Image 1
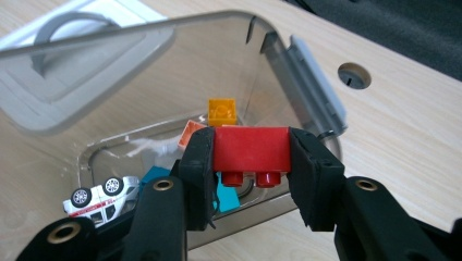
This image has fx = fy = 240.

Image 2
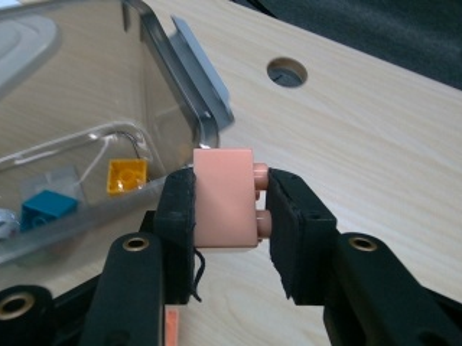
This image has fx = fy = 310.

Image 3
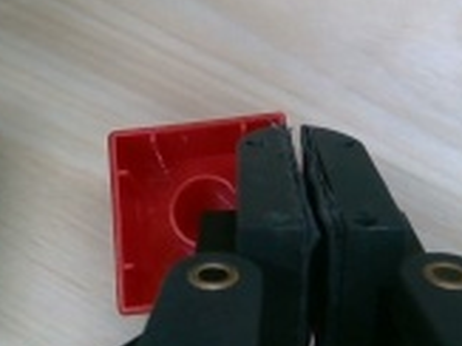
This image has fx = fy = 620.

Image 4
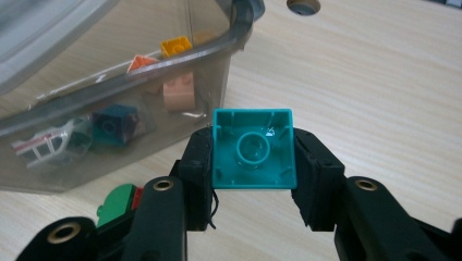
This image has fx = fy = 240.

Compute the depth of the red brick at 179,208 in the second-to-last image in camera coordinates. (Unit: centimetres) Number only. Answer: 9.8
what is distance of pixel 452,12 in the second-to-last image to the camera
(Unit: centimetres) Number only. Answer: 13.8
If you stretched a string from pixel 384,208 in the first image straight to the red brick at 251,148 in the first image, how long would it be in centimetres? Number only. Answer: 4.9
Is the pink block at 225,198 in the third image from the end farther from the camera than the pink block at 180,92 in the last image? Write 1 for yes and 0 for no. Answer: 0
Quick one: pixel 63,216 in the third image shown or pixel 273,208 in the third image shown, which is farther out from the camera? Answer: pixel 63,216 in the third image shown
